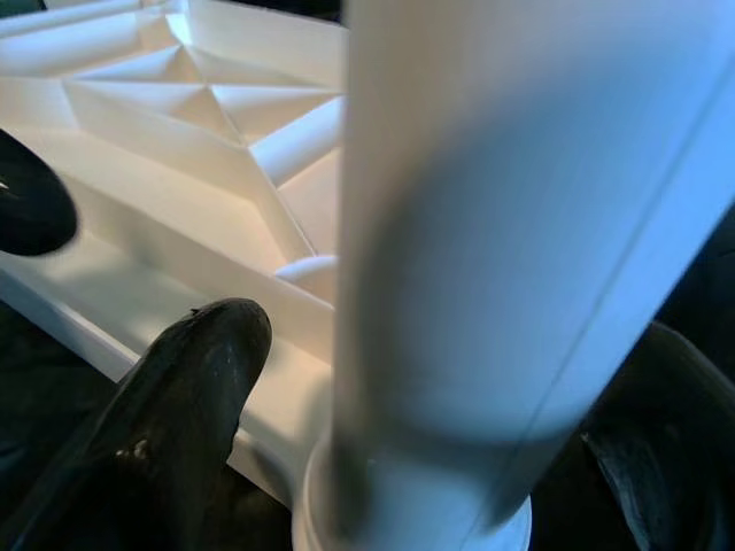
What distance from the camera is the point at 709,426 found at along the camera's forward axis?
6.2 cm

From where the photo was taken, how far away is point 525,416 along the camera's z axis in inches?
2.18

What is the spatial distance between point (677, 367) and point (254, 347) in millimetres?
68

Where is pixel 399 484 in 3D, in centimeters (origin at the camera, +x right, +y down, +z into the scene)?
(0.4, 3.0, 6.6)

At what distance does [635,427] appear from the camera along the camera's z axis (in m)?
0.070

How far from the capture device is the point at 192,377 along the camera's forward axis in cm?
6.7

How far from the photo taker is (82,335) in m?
0.153

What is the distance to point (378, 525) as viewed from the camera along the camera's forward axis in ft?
0.246

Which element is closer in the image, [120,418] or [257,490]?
[120,418]

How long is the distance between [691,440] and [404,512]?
41mm

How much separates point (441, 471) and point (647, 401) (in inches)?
1.31

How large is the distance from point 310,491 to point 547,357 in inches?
2.41

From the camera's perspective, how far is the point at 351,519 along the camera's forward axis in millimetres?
78

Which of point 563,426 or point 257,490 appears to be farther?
point 257,490

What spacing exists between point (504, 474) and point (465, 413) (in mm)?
17

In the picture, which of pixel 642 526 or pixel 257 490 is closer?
pixel 642 526

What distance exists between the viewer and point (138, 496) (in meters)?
0.057

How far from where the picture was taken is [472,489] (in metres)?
0.065

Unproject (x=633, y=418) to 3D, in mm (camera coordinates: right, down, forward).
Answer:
(40, 22, 70)

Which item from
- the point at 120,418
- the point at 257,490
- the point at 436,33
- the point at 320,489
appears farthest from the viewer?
the point at 257,490

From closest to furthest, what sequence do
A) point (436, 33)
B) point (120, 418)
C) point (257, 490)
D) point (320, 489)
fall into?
point (436, 33) < point (120, 418) < point (320, 489) < point (257, 490)

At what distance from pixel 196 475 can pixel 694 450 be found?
0.224 ft

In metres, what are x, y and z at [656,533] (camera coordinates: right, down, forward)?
(0.043, 0.039, 0.069)
